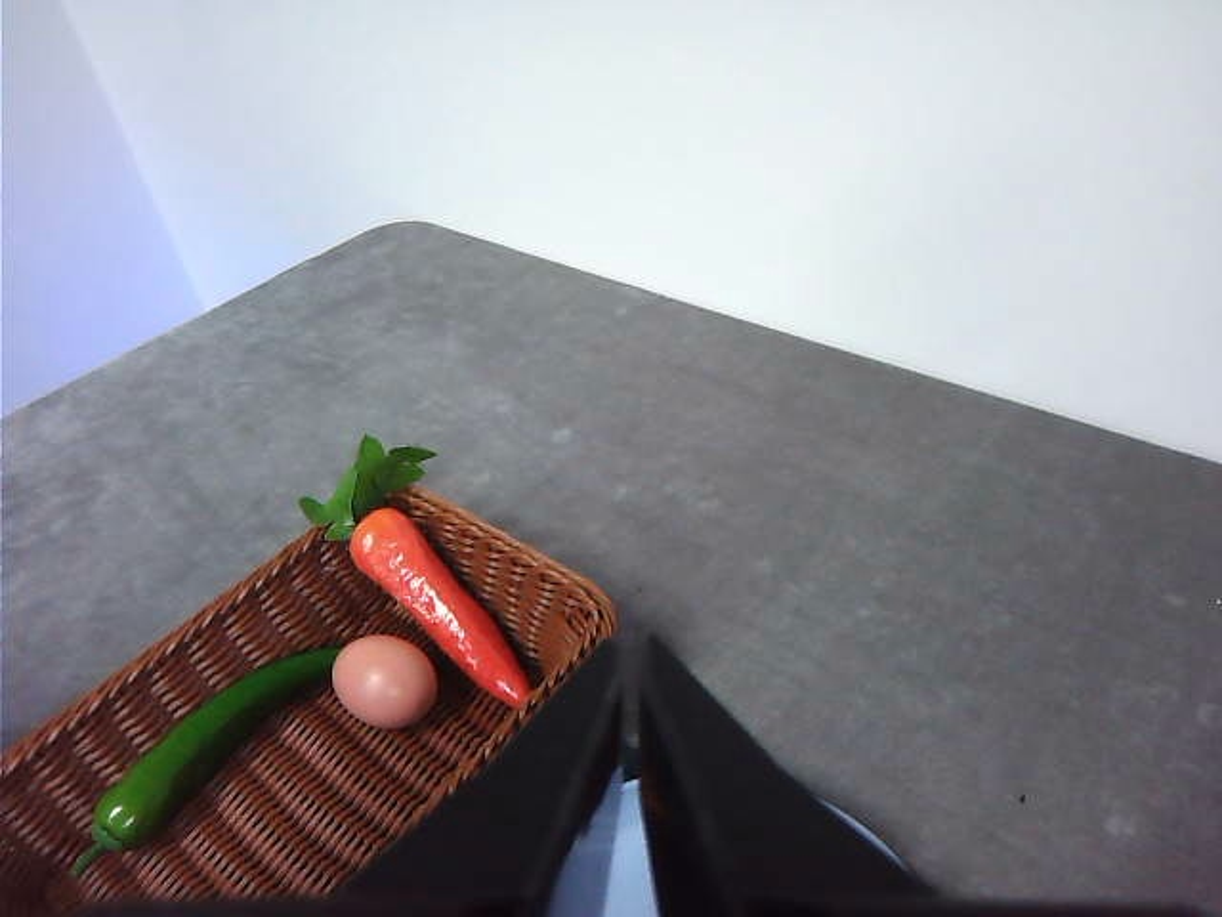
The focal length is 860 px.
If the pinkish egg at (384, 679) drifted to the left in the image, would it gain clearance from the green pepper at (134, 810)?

no

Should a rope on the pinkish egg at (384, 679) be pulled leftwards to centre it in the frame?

no

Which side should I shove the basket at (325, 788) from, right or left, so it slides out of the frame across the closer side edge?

right

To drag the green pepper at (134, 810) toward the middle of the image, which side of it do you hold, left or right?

right

